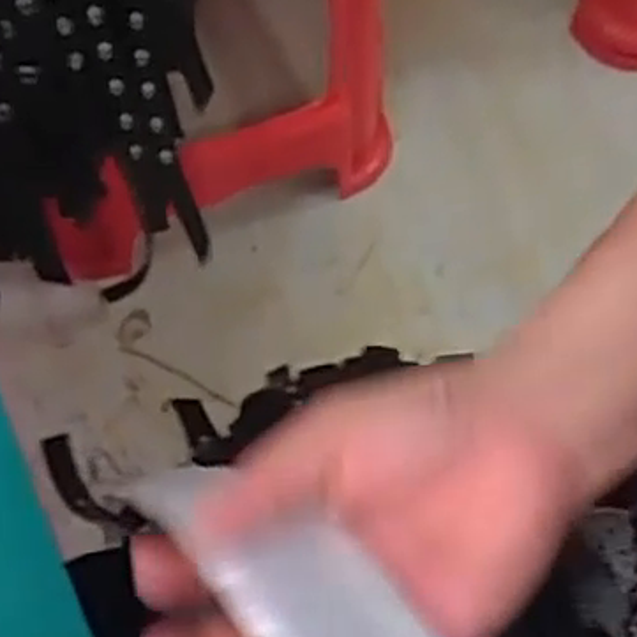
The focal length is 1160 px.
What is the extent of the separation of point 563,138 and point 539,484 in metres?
1.110

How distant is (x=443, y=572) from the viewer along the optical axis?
34.3cm

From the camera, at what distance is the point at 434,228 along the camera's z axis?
1332 mm

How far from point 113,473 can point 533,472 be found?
0.866 meters

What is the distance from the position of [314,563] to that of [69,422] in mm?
893

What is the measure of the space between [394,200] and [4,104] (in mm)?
683

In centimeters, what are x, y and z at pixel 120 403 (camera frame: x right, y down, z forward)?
(-20.5, 8.9, 120.0)

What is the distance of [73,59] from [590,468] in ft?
1.715

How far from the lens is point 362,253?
4.263 ft

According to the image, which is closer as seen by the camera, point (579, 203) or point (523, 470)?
point (523, 470)

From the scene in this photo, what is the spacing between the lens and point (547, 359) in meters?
0.363

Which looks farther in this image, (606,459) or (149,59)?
(149,59)

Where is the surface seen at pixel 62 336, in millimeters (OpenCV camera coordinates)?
(-273, 20, 1235)

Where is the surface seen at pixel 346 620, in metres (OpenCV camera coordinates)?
(0.008, 0.081, 0.305)

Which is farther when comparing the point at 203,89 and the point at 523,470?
the point at 203,89

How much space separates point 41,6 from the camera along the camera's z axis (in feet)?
2.346

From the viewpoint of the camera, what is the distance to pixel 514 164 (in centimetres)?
138.1

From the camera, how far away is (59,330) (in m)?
1.238

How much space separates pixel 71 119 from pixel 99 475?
0.464 meters

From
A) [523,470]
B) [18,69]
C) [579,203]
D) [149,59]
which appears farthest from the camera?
[579,203]

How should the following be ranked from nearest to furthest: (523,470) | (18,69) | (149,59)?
(523,470) < (18,69) < (149,59)

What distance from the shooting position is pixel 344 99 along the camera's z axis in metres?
1.205

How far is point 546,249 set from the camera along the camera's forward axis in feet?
4.387
